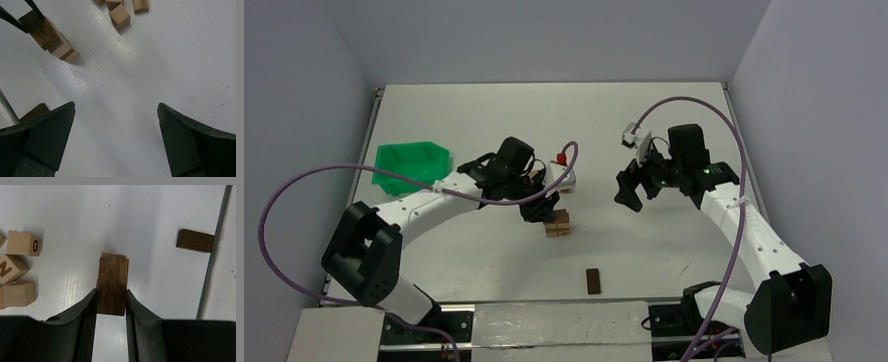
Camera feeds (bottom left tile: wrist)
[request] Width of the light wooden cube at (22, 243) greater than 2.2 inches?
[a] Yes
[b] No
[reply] [b] No
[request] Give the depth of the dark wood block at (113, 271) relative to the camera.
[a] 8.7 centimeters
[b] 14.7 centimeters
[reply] [b] 14.7 centimeters
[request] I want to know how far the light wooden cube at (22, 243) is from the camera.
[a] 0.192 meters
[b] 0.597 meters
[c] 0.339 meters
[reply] [a] 0.192 meters
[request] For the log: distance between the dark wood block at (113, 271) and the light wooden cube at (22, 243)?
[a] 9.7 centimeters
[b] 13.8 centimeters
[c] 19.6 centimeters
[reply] [b] 13.8 centimeters
